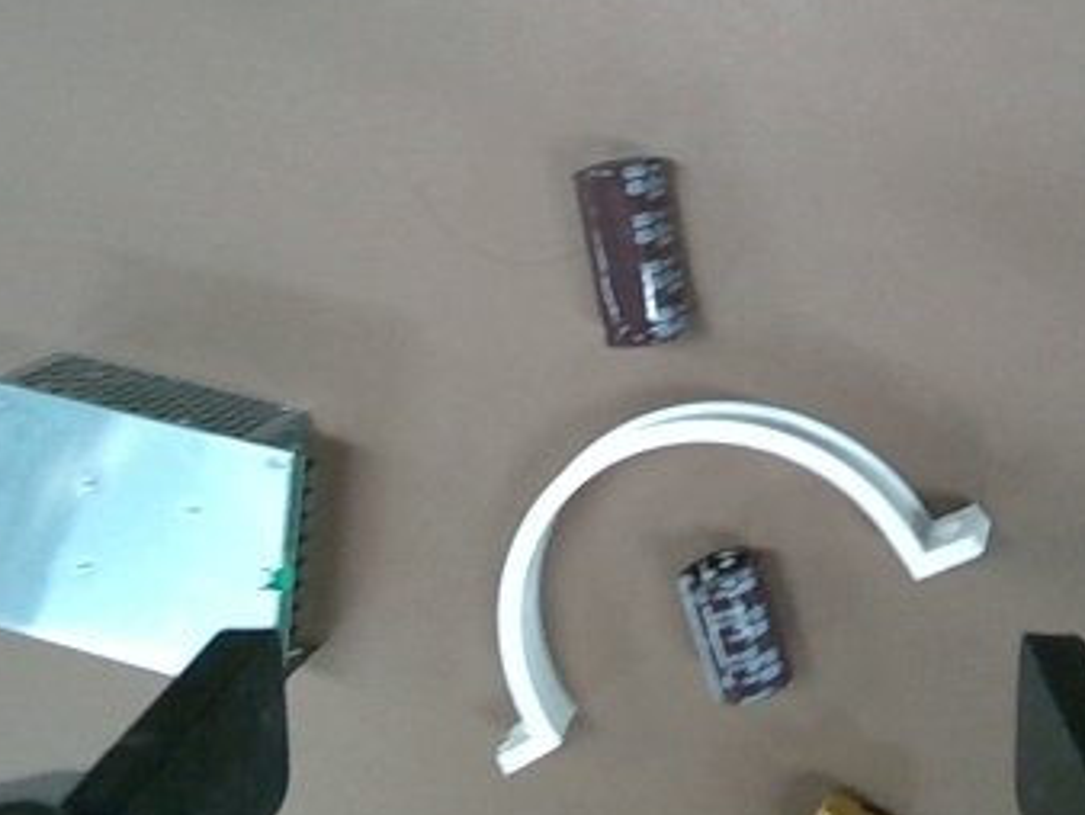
The length of one of the capacitors is about 6 cm.
The capacitors sit 41 cm from the camera.
The physical width of one of the capacitors comes out to 3 cm.
